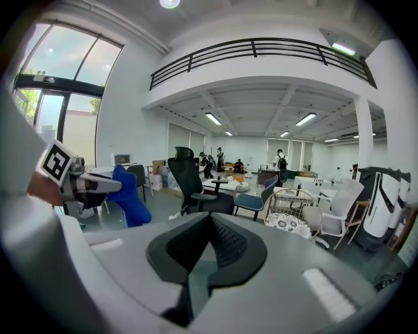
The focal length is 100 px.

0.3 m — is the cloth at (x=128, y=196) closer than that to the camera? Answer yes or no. yes
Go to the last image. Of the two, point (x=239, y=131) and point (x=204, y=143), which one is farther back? point (x=204, y=143)
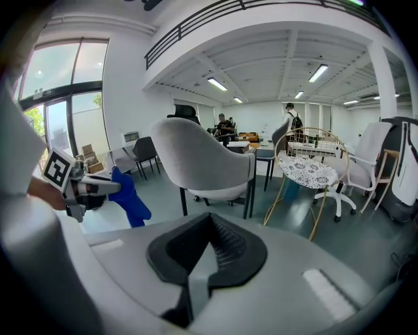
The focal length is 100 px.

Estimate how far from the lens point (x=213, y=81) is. 2.42 m
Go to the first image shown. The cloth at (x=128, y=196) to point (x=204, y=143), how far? 6.12 m
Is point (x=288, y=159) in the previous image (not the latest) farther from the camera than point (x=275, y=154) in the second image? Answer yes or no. yes
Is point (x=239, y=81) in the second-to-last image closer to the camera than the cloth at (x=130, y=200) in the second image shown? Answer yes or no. no
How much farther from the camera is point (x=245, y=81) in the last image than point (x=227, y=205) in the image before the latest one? 1.91 m
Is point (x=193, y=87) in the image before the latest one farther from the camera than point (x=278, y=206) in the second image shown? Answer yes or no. yes
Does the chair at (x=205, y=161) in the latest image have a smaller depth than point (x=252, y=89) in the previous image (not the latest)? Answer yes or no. yes
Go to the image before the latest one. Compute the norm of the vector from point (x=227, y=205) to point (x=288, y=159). 5.44 m
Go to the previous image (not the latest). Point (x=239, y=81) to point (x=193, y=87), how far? 0.90 m
